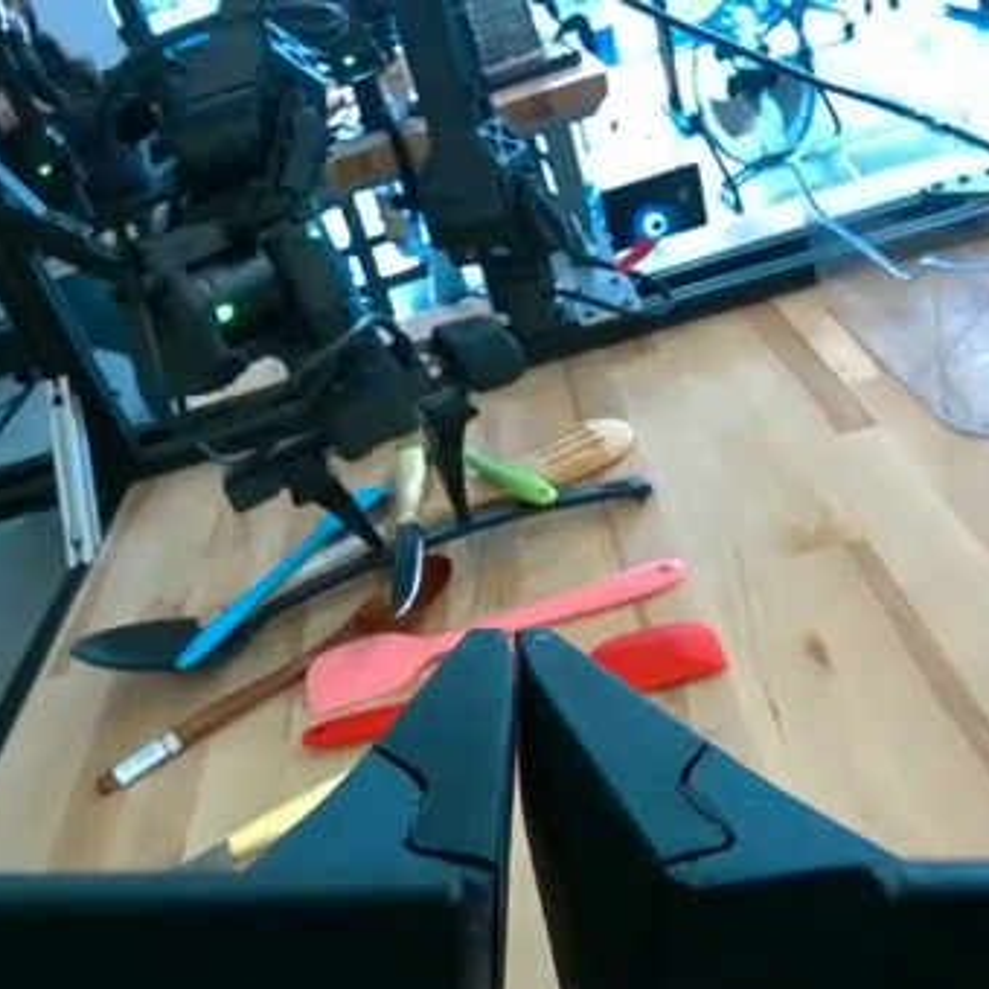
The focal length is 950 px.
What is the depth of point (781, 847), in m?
0.062
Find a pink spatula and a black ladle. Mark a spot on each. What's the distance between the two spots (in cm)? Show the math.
Pink spatula: at (362, 670), depth ≈ 50.3 cm
Black ladle: at (135, 650), depth ≈ 54.1 cm
Difference across the image ≈ 13.3 cm
Depth difference = 54.1 − 50.3 = 3.8 cm
Distance = √(difference across the image² + depth difference²) = √(13.3² + 3.8²) = 13.8 cm
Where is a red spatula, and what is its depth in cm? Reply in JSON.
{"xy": [664, 655], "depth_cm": 44.5}
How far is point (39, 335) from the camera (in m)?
0.729
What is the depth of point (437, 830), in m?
0.063
